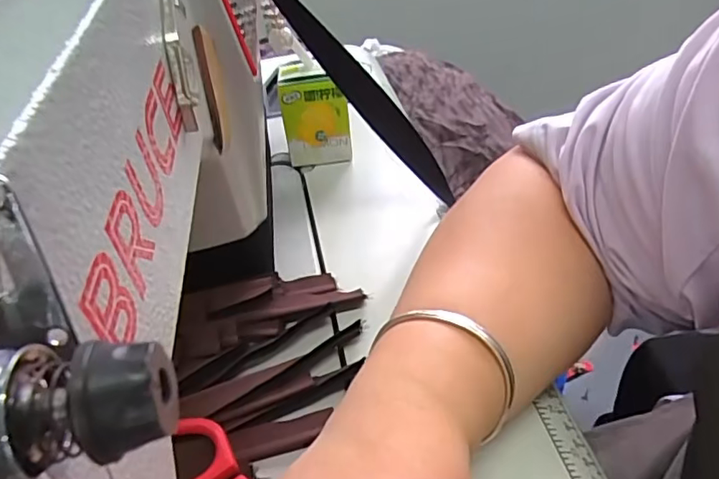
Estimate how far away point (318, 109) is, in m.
0.434
